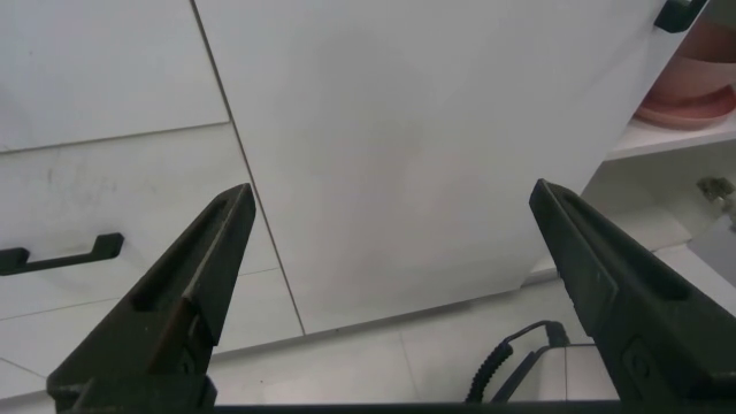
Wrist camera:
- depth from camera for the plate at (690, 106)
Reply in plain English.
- The distance from the camera to the plate at (690, 106) is 0.483 m.
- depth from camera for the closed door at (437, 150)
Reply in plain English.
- The distance from the camera to the closed door at (437, 150) is 0.334 m.
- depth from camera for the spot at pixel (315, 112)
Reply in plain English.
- The distance from the camera to the spot at pixel (315, 112) is 0.272 m.
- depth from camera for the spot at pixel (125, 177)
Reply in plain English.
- The distance from the camera to the spot at pixel (125, 177) is 0.281 m.
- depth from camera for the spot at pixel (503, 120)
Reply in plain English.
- The distance from the camera to the spot at pixel (503, 120) is 0.323 m.
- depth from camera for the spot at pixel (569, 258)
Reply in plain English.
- The distance from the camera to the spot at pixel (569, 258) is 0.106 m.
